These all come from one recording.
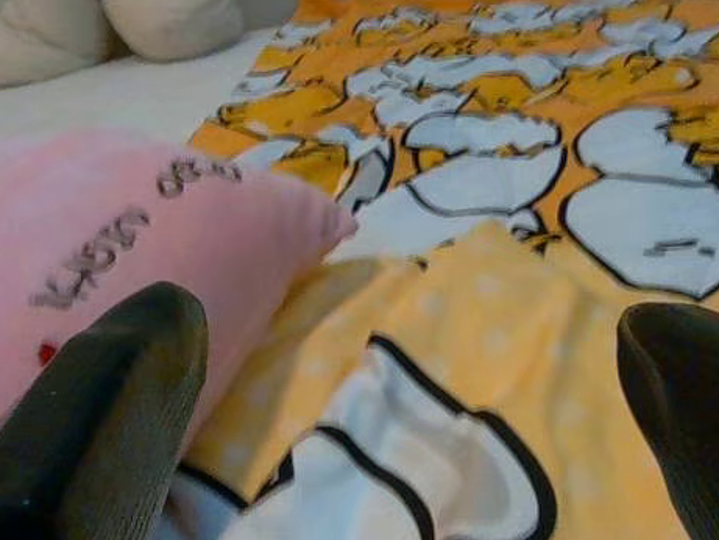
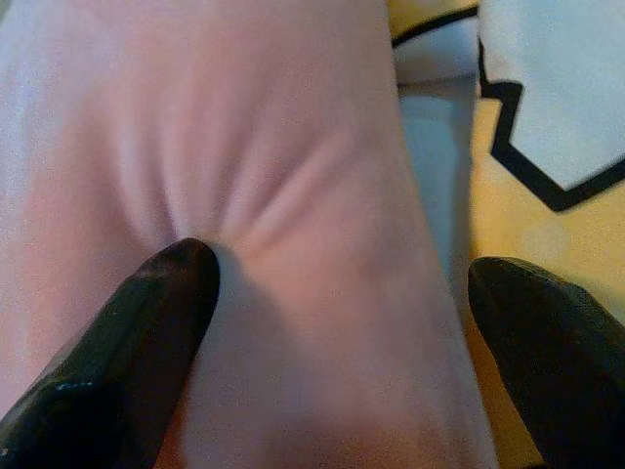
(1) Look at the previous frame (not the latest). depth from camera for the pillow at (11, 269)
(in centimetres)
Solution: Around 22.3cm
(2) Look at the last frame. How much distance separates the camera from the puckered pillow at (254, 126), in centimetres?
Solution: Around 9.9cm
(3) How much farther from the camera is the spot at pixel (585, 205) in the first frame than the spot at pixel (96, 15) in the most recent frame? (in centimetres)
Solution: 32.9cm
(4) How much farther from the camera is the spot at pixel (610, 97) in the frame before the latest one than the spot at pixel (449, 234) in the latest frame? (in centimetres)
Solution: 49.0cm
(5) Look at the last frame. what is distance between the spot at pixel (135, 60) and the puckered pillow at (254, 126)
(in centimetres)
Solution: Around 3.7cm
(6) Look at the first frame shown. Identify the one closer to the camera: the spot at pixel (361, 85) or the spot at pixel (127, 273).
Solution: The spot at pixel (127, 273)
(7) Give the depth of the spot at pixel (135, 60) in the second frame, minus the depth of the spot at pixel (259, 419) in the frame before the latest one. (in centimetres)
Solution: -17.1cm
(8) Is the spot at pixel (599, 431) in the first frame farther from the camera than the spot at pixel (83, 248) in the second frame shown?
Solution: Yes
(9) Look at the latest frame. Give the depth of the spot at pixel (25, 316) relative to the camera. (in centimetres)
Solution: Around 9.0cm
